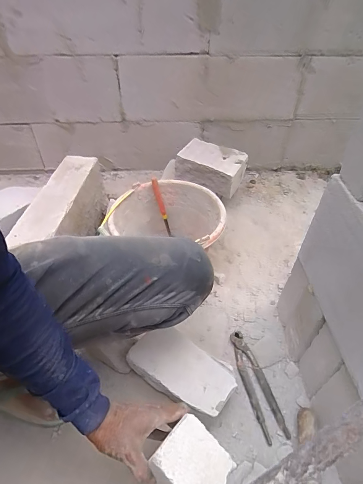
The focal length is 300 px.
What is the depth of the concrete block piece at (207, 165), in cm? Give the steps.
Opposite edges: (178, 152), (242, 179)
Physical size ~ 22.6 cm
Size in the image = sqrt((242 - 178)**2 + (179 - 152)**2) = 69 px
Distance = focal length * physical size / size in the image = 300 * 22.6 / 69 = 98.3 cm
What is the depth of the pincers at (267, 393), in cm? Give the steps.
Opposite edges: (241, 332), (287, 440)
Physical size ~ 24.3 cm
Size in the image = sqrt((287 - 241)**2 + (440 - 332)**2) = 117 px
Distance = focal length * physical size / size in the image = 300 * 24.3 / 117 = 62.3 cm
